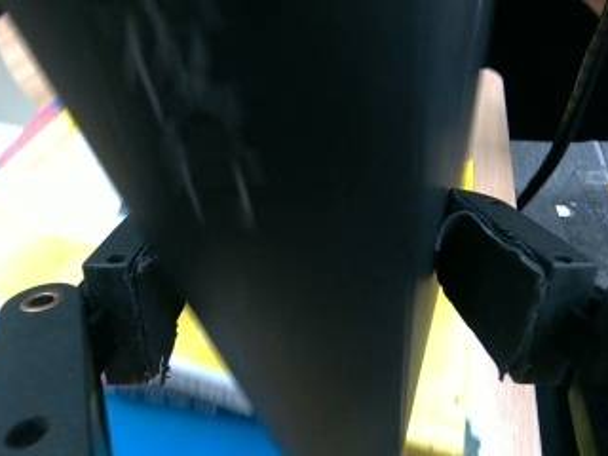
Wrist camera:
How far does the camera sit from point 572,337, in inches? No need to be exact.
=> 3 in
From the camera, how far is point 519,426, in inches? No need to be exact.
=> 7 in
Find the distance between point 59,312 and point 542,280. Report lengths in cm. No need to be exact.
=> 8 cm
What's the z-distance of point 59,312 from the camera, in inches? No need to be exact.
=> 3 in
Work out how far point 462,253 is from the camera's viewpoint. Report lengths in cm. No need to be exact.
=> 9 cm
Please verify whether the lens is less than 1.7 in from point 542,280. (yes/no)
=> No
